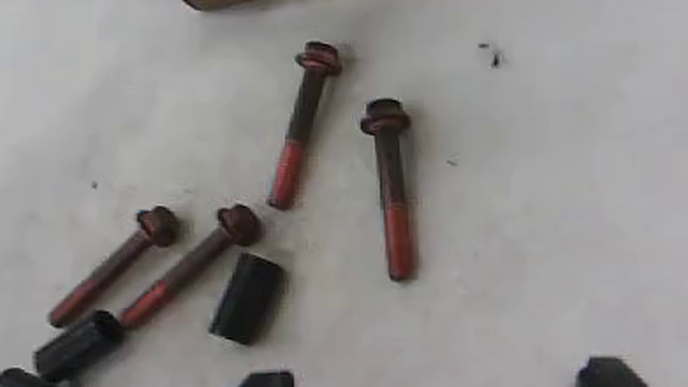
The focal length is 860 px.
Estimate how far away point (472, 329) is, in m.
0.312
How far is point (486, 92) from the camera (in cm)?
34.6
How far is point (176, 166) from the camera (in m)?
0.405
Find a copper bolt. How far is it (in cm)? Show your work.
Pixel: (319, 58)
Edge pixels: (268, 201), (326, 44)
Span in the image = √((326 - 268)² + (201 - 44)²) = 167 px
True span ≈ 7.3 cm
Distance = focal length · true span / span in the image = 860 · 7.3 / 167 = 37.6 cm
